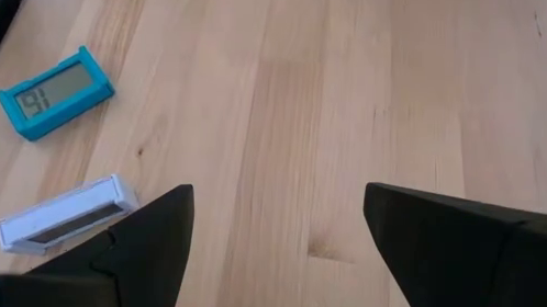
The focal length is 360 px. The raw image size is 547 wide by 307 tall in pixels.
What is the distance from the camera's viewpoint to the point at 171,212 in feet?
0.28

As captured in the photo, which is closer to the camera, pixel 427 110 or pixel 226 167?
pixel 226 167

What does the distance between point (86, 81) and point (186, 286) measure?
14.3 cm

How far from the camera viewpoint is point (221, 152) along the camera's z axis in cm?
22.7

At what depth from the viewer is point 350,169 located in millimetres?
230

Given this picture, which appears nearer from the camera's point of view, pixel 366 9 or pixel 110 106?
pixel 110 106

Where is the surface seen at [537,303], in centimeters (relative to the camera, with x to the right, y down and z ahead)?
(3.8, 2.2, 5.5)

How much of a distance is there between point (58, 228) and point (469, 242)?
18.4 cm

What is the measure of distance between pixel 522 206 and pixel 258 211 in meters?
0.16

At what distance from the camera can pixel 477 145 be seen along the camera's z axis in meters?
0.24

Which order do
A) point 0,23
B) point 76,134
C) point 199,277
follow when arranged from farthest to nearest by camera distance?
point 0,23
point 76,134
point 199,277

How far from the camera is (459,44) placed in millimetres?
272

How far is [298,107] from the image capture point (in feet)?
0.80

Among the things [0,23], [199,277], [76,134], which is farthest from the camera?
[0,23]

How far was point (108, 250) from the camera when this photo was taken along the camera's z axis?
0.210 ft

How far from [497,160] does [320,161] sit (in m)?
0.12

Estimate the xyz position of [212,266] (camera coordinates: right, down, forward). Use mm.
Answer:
(-35, 64, 203)

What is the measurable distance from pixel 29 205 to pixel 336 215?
18.5cm

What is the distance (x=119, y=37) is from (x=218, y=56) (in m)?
0.07

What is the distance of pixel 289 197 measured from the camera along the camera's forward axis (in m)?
0.22

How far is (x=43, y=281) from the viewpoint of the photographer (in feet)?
0.13

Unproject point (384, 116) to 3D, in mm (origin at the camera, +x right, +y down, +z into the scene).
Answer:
(75, -25, 245)

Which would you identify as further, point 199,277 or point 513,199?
point 513,199
